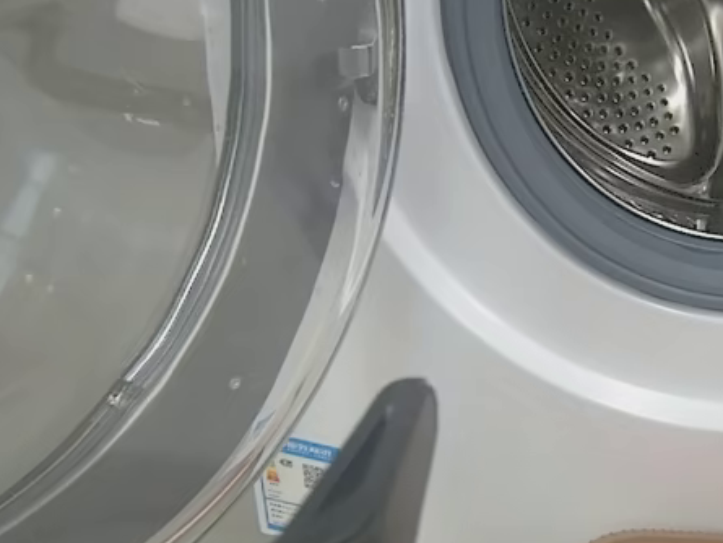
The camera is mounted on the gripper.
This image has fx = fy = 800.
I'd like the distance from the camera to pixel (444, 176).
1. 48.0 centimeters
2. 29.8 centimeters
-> 1
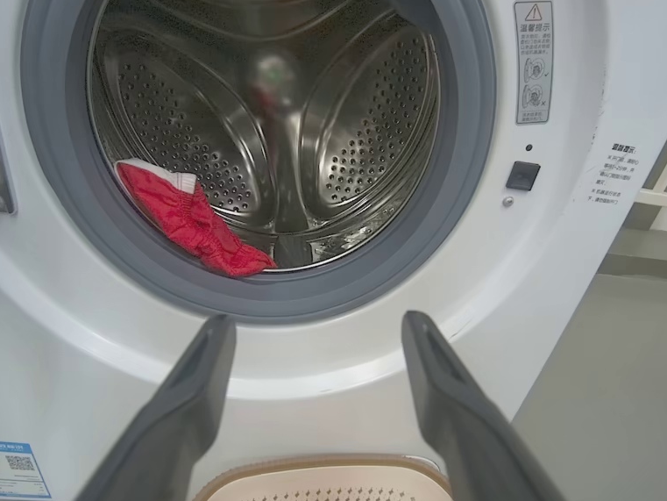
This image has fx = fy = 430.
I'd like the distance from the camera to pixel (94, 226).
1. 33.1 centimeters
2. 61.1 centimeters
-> 1
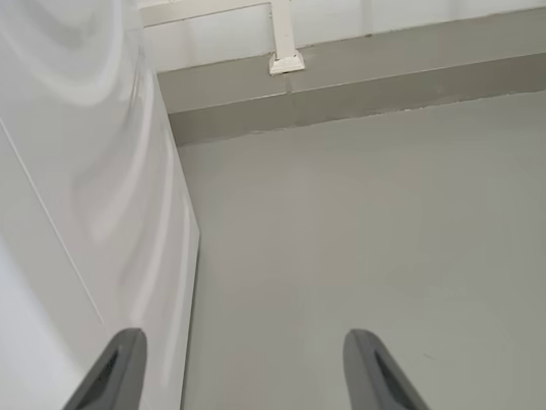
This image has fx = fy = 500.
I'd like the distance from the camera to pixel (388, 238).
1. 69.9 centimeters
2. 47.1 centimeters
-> 1
